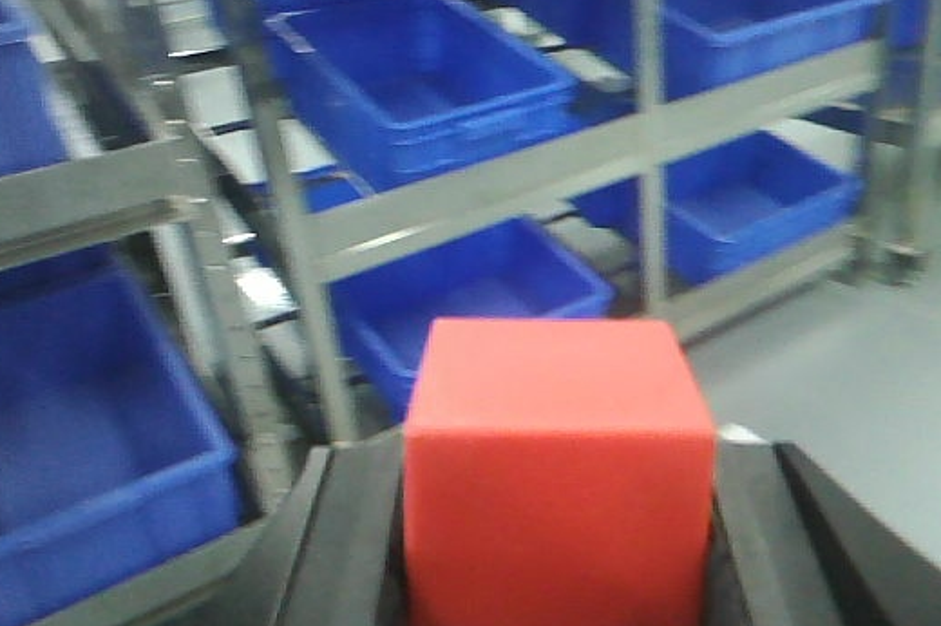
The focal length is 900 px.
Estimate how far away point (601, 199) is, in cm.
197.0
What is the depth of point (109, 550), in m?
1.165
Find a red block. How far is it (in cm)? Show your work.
Position in the image: (556, 494)
Edge pixels: (404, 502), (712, 502)
Apparent size = 712 - 404 = 308 px
Real size ≈ 3.2 cm
Depth = focal length × real size / apparent size = 900 × 3.2 / 308 = 9.4 cm
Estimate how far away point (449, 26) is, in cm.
165.7
